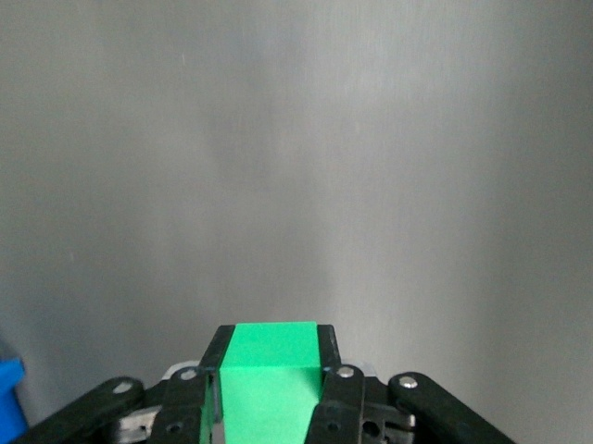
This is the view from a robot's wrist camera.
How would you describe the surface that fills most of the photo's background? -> It is a plain, slightly shiny grey surface that looks like brushed steel.
Check: the spot at 447,256 nearer than 600 mm to camera? Yes or no? -> yes
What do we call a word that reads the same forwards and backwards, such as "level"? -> It is called a palindrome.
Compare the spot at 410,386 with the spot at 290,86: which one is closer to the camera? -> spot at 410,386
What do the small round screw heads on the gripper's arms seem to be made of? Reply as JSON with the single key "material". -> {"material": "metal"}
what depth is the spot at 402,92 at
Answer in millimetres. Leave out the unit. -> 259
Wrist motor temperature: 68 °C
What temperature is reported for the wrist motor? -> The wrist motor temperature is 68 °C.
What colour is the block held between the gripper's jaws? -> The block is bright green.
Could you estimate how far the green cube at 271,375 is from the camera in millimetres? Leave out the unit. -> 124
